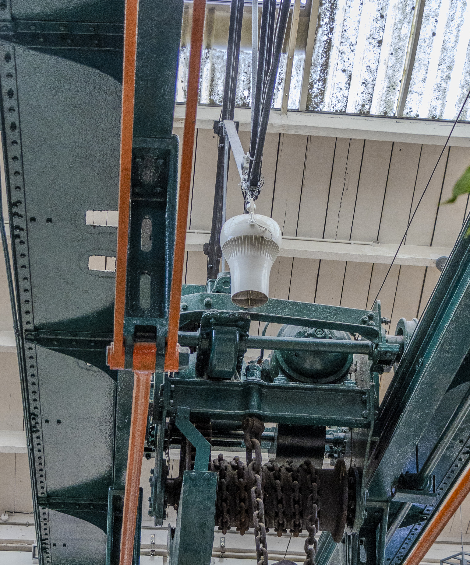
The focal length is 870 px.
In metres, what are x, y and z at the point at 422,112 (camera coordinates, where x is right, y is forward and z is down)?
(2.55, 12.16, -2.32)

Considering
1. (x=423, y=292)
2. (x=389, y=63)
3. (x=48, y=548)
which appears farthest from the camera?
(x=423, y=292)

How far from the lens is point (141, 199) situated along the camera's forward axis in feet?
14.2

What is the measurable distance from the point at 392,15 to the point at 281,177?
2641 millimetres

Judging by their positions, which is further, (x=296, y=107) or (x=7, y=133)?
(x=296, y=107)

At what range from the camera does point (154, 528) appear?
15260mm

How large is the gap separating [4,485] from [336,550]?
9.62 m

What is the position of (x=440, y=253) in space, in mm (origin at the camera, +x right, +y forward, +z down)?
(2968, 12865, -419)

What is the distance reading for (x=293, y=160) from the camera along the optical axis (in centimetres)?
1266

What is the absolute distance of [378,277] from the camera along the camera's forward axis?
13.8 metres

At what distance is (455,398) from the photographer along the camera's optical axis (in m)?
5.93

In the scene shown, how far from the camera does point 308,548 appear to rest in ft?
17.5

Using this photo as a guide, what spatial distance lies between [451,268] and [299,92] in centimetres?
690

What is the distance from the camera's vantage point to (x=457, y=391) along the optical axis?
588cm

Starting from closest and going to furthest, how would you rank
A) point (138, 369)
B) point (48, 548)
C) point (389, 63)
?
point (138, 369)
point (48, 548)
point (389, 63)

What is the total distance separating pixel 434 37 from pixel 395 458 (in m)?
7.16

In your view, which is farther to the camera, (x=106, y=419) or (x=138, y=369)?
(x=106, y=419)

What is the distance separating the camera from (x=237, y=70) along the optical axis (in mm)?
6598

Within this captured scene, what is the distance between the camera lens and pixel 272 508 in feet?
20.0

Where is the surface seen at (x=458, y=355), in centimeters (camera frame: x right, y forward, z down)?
(140, 553, 46)

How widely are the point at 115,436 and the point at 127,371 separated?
874mm

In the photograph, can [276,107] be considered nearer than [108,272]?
No

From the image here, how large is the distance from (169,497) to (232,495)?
0.50 metres
